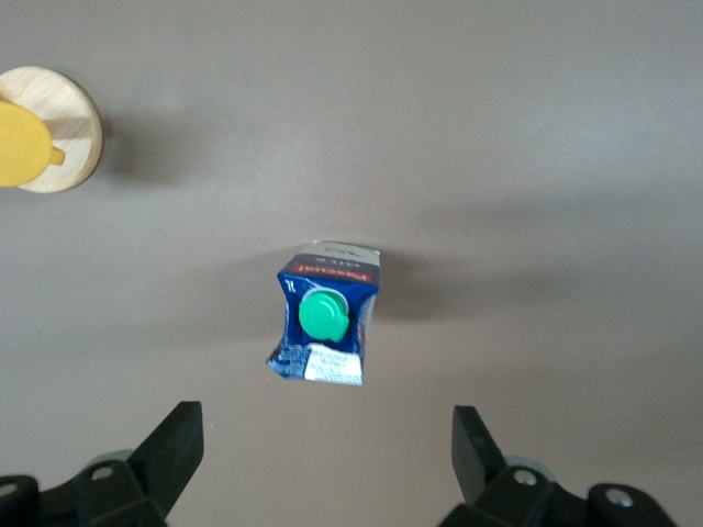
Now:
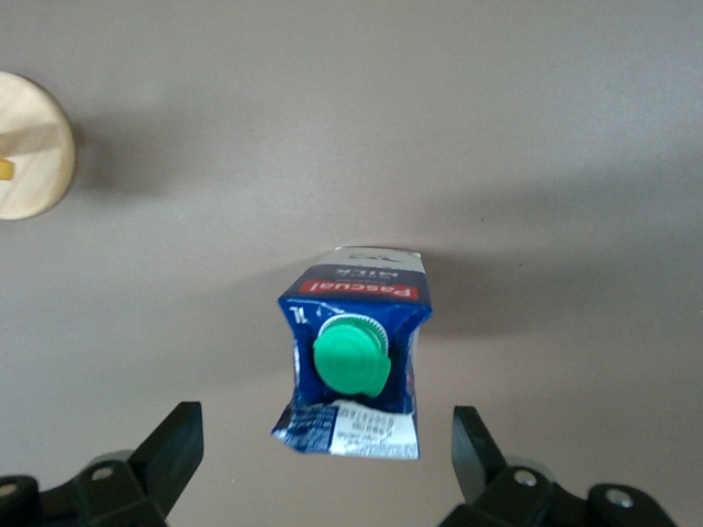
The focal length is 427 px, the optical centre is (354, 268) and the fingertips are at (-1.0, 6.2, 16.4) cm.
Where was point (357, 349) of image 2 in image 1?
[328, 311]
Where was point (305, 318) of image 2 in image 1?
[294, 289]
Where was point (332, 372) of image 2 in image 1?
[310, 324]
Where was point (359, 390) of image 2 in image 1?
[327, 337]
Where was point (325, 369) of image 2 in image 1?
[305, 322]
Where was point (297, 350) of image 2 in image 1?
[287, 308]
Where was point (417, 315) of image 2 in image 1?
[369, 292]
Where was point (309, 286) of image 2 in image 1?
[297, 267]
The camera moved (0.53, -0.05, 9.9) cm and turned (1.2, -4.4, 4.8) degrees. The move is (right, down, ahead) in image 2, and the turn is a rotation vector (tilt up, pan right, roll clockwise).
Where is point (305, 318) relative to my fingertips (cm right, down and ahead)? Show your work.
In image 1: (294, 289)
Lens distortion: small
Without the rotation = (294, 289) rotated by (-1.2, 4.4, -4.8) degrees = (329, 301)
Parallax in x = 329 - 305 = 24 px
Pixels from centre = 329 - 354 = -25 px
Depth = (focal length × move right - pixels from centre × move ahead) / parallax = (427 × 0.53 - (-25) × 9.9) / 24 = (226.31 - (-247.5)) / 24 = 473.81 / 24 = 19.7 cm
Right of the camera = (x - centre x) × depth / focal length = (305 - 354) × 19.7 / 427 = -2.3 cm
Down from the camera = (y - centre y) × depth / focal length = (318 - 268) × 19.7 / 427 = 2.3 cm
Offset = (right, down, depth) - fingertips = (-2.3, 2.3, 19.7) - (-1.0, 6.2, 16.4) = (-1.3, -3.9, 3.3) cm
Would closing now pinch that exact spot? no
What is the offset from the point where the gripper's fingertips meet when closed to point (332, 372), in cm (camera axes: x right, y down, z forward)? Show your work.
In image 1: (310, 324)
Lens distortion: small
Without the rotation = (310, 324) rotated by (-1.2, 4.4, -4.8) degrees = (348, 335)
Parallax in y = 335 - 372 = -37 px
Pixels from centre = 335 - 268 = 67 px
Depth = (focal length × move down - pixels from centre × move ahead) / parallax = (427 × (-0.05) - 67 × 9.9) / (-37) = (-21.35 - 663.3) / (-37) = -684.65 / (-37) = 18.5 cm
Right of the camera = (x - centre x) × depth / focal length = (332 - 354) × 18.5 / 427 = -1.0 cm
Down from the camera = (y - centre y) × depth / focal length = (372 - 268) × 18.5 / 427 = 4.5 cm
Offset = (right, down, depth) - fingertips = (-1.0, 4.5, 18.5) - (-1.0, 6.2, 16.4) = (0.0, -1.7, 2.1) cm
Would closing now pinch that exact spot? no
